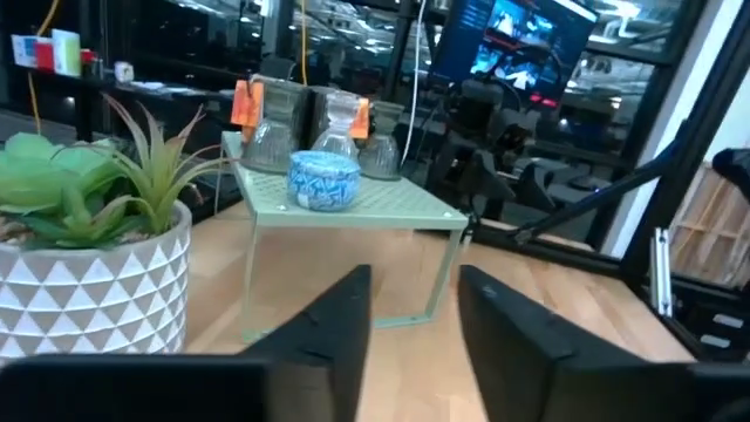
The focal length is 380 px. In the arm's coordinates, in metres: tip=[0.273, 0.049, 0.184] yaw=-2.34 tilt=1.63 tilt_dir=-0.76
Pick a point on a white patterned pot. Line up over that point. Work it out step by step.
White patterned pot: at (91, 300)
Where the gripper would land: below the picture
Error right in the picture ≈ -0.166 m
Error up in the picture ≈ 0.104 m
Picture right, in the arm's axes = (cos(yaw), sin(yaw)) = (cos(-2.34), sin(-2.34)) = (-0.696, -0.718)
Picture up, in the arm's axes = (-sin(yaw), cos(yaw)) = (0.718, -0.696)
Move = error right · picture right + error up · picture up = -0.166 · (-0.696, -0.718) + 0.104 · (0.718, -0.696) = (0.190, 0.047) m
Goal = tip + move = (0.273, 0.049) + (0.190, 0.047) = (0.463, 0.096) m
Length of the move = √(0.190² + 0.047²) = 0.196 m
Lined up to begin with (within 0.02 m)? 0.196 ≥ 0.02, so no
